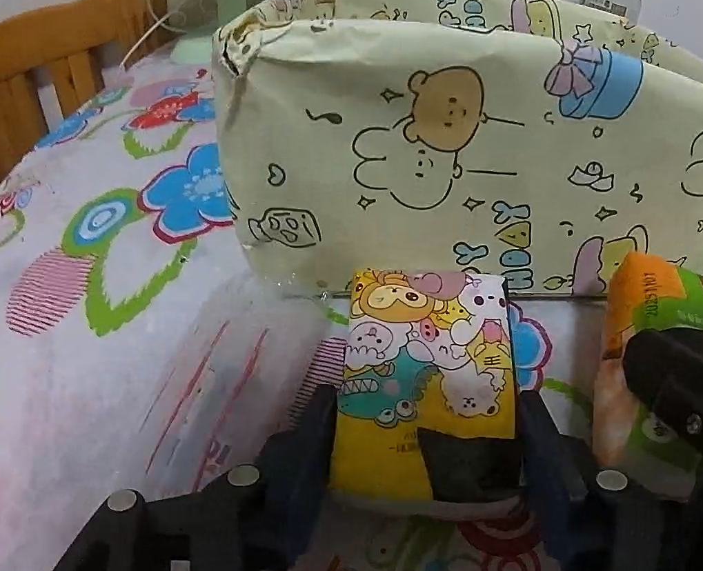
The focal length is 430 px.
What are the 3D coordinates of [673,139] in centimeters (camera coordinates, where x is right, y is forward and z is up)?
(9.3, 9.3, 4.4)

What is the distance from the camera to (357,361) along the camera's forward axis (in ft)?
0.367

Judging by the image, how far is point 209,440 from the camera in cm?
12.3

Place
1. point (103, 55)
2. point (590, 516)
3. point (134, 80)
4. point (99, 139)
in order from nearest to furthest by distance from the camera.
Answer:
1. point (590, 516)
2. point (99, 139)
3. point (134, 80)
4. point (103, 55)

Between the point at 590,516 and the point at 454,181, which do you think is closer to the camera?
the point at 590,516

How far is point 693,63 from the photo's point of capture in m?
0.129

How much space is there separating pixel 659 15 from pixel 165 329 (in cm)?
75.1

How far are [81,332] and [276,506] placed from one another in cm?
13.1

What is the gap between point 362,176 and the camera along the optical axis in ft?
0.371

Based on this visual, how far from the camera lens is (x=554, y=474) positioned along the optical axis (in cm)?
7.1

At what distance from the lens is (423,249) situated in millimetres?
133

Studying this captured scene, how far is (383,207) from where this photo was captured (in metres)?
0.120

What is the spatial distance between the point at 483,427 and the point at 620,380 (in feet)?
0.143

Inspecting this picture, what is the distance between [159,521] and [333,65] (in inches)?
4.08

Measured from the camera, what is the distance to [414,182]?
0.114 meters

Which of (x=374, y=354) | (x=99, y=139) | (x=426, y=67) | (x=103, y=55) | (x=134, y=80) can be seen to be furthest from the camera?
(x=103, y=55)

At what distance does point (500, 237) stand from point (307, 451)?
0.283ft

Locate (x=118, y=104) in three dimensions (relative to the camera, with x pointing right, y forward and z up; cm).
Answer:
(-22.7, 33.2, 16.6)

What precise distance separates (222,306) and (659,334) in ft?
0.488

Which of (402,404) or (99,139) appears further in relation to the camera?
(99,139)

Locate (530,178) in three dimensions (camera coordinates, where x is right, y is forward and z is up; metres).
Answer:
(0.050, 0.110, 0.031)

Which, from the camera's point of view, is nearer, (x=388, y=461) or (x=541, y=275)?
(x=388, y=461)

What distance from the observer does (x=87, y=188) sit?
230mm
